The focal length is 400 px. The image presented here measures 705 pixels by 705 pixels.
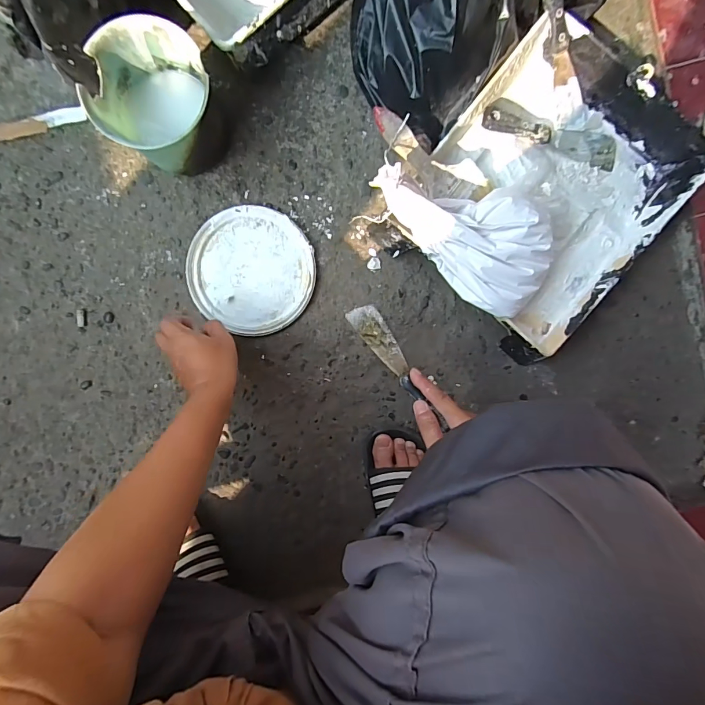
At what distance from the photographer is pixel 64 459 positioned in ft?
1.95

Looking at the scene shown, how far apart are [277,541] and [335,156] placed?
572 millimetres

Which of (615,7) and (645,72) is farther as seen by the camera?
(615,7)

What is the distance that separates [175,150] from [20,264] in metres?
0.29

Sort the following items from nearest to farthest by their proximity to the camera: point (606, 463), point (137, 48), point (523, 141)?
point (606, 463) < point (137, 48) < point (523, 141)

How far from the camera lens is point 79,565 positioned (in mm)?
268

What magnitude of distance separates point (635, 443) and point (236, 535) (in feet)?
2.04

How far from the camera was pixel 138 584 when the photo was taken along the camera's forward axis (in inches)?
11.46

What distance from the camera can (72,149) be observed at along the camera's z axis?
1.863 feet

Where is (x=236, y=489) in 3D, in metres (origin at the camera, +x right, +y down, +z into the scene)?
(-0.175, 0.206, 0.597)

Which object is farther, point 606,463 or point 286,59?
point 286,59

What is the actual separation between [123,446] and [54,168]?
1.366 ft

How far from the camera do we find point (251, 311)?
578 mm

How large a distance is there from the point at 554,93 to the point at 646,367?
41.8cm

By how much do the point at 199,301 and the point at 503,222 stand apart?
0.42m

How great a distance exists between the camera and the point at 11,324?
580 mm

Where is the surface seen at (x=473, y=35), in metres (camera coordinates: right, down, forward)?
(0.146, -0.380, 0.474)

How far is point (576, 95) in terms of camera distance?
54.6cm

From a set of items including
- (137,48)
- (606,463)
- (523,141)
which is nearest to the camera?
(606,463)

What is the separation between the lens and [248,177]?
0.57 meters

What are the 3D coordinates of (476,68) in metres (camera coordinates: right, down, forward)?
(0.156, -0.356, 0.495)

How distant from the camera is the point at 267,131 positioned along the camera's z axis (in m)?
0.57
